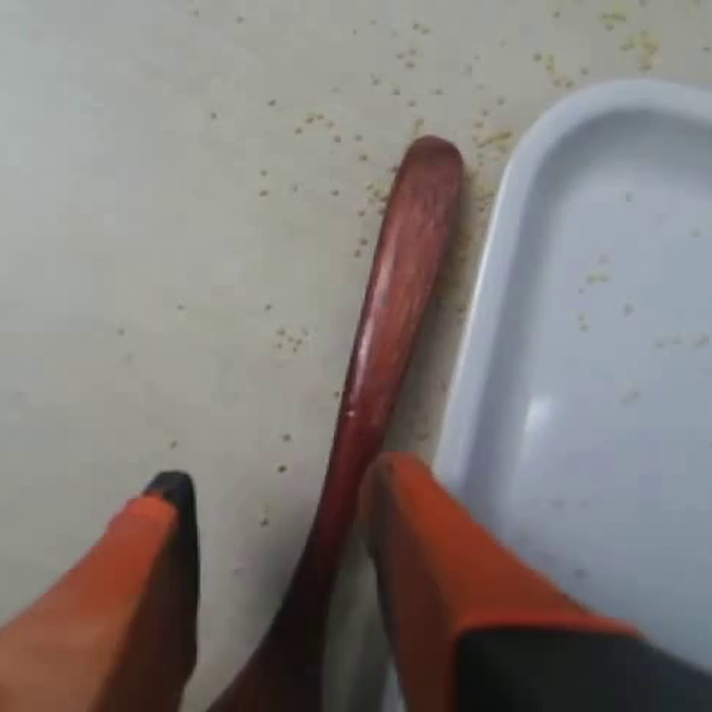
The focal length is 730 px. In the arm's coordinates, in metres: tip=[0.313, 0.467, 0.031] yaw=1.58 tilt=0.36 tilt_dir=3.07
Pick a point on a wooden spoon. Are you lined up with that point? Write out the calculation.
Wooden spoon: pixel (279, 678)
Where the gripper would land: (278, 481)
Offset right in the image ≈ 0.001 m
Offset up in the image ≈ -0.038 m
Image right, in the arm's axes = (cos(yaw), sin(yaw)) = (cos(1.58), sin(1.58)) = (-0.009, 1.000)
Image up, in the arm's axes = (-sin(yaw), cos(yaw)) = (-1.000, -0.009)
Move = offset right × image right + offset up × image up = 0.001 × (-0.009, 1.000) + (-0.038) × (-1.000, -0.009) = (0.038, 0.001) m
New position = tip + move = (0.313, 0.467) + (0.038, 0.001) = (0.351, 0.468) m
Length of the move = √(0.038² + 0.001²) = 0.038 m
Lined up (within 0.02 m)? 0.038 ≥ 0.02, so no
